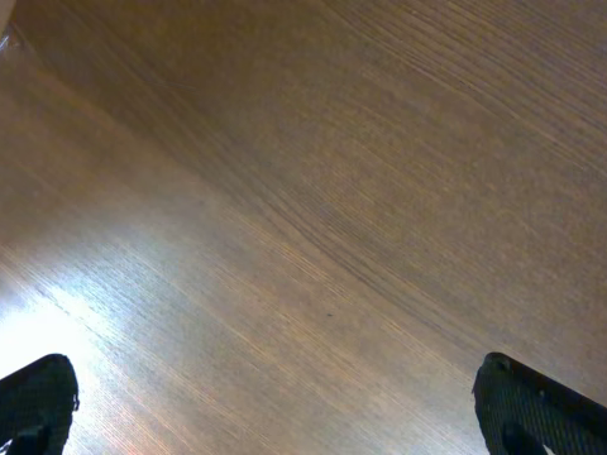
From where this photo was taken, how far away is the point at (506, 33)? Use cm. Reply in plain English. The depth of the point at (506, 33) is 31.1 centimeters.
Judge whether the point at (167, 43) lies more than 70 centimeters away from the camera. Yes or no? no
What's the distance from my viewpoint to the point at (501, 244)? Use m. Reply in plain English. The distance from the camera to the point at (501, 244) is 0.326 meters.
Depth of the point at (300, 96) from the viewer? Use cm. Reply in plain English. The point at (300, 96) lies at roughly 34.5 centimeters from the camera.
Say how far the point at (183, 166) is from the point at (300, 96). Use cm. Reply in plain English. A string stretched from the point at (183, 166) to the point at (300, 96) would measure 12.2 centimeters.
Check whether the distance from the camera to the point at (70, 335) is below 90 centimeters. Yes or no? yes
